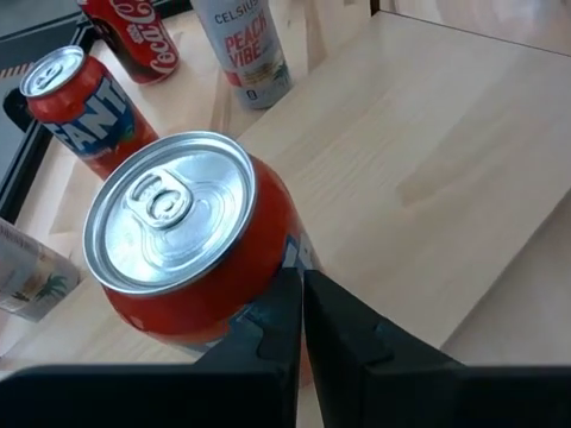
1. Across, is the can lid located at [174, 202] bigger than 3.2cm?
yep
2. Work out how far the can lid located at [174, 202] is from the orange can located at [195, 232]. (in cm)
approx. 1.2cm
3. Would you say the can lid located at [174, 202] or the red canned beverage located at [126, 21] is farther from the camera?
the red canned beverage
